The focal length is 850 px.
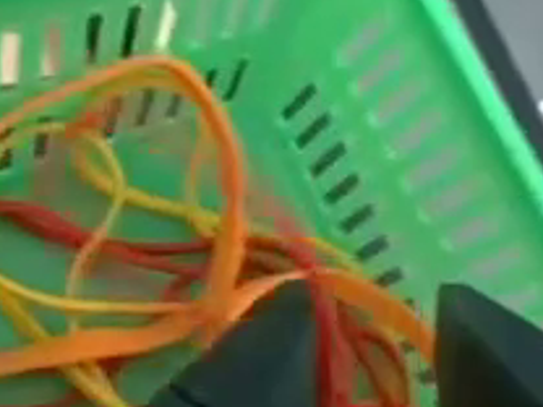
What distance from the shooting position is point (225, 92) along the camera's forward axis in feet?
0.59

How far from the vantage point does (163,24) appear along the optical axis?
15.3cm

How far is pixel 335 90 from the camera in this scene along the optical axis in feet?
0.55

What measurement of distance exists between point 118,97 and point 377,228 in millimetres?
56

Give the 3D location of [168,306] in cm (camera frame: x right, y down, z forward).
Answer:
(-1.9, 1.9, 15.8)

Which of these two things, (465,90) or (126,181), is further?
(126,181)

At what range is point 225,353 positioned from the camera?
8.3 cm

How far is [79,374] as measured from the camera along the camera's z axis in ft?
0.49

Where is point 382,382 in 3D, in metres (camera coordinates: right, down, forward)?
(0.021, 0.034, 0.163)

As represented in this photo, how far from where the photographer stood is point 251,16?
0.16m

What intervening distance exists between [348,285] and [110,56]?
0.202 feet

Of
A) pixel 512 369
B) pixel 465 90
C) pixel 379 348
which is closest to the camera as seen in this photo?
pixel 512 369

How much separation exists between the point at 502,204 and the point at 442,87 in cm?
2.3

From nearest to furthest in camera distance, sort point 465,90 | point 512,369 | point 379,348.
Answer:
point 512,369 < point 465,90 < point 379,348

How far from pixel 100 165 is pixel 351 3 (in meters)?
0.06

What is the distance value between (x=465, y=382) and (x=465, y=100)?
67mm

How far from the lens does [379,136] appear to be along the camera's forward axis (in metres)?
0.16

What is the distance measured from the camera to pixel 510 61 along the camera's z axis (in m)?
1.58

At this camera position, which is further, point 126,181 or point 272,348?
point 126,181

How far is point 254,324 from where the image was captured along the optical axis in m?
0.09

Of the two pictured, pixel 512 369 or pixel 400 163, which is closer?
pixel 512 369

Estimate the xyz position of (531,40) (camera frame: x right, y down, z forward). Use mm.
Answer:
(510, -319, 1625)

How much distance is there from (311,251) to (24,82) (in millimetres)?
64
